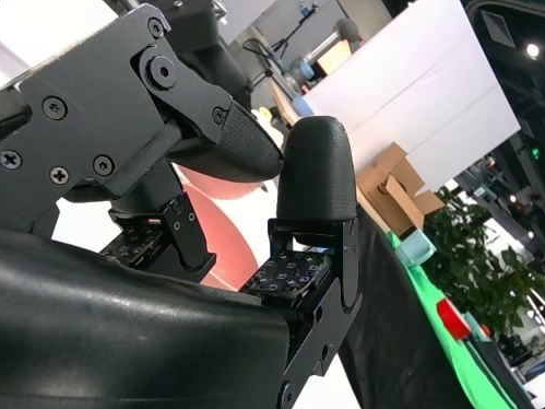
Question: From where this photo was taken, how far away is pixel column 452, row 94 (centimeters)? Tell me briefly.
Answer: The z-distance from the camera to pixel column 452, row 94 is 243.5 cm.

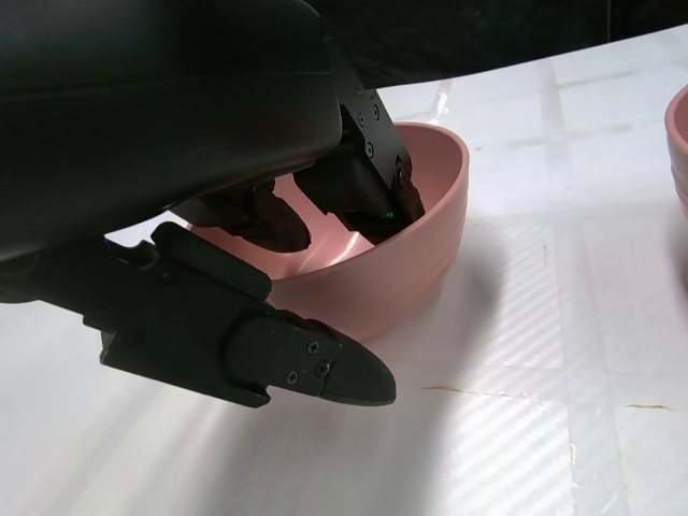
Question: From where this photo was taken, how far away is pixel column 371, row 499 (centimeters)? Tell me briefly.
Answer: The z-distance from the camera to pixel column 371, row 499 is 12.2 cm.

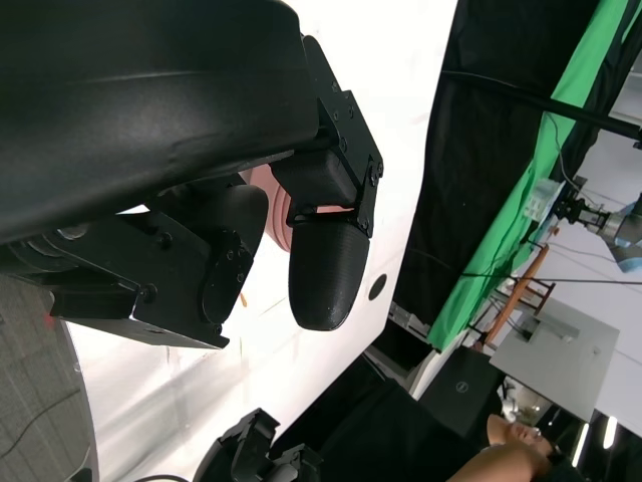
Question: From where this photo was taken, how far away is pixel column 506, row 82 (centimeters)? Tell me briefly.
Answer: The z-distance from the camera to pixel column 506, row 82 is 81.9 cm.

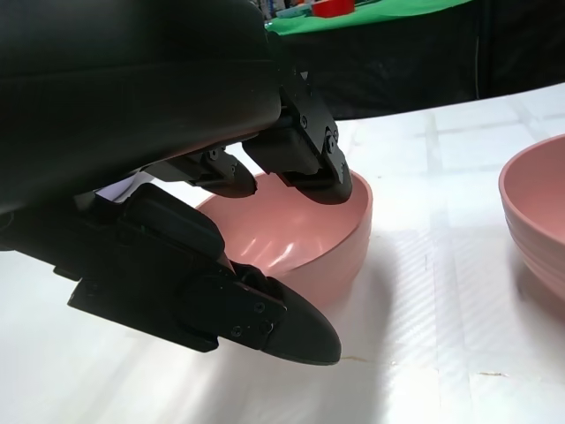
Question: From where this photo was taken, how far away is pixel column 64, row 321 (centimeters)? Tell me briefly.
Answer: The z-distance from the camera to pixel column 64, row 321 is 25.3 cm.

